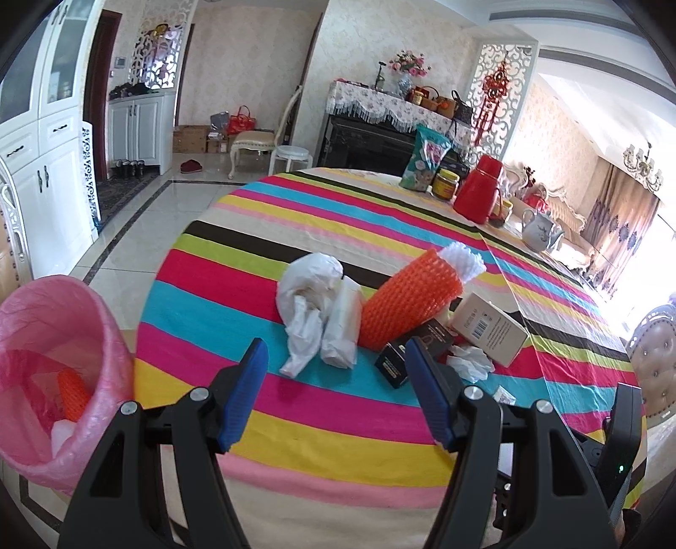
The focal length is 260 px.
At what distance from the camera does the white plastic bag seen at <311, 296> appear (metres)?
Around 0.257 m

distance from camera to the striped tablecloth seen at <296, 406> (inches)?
Around 8.3 in

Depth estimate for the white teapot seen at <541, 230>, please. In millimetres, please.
Around 732 mm

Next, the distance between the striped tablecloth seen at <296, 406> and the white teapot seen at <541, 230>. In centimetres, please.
Around 99.0 cm

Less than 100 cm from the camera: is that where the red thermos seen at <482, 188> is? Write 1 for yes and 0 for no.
1

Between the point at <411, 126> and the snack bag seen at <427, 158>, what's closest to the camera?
The snack bag seen at <427, 158>

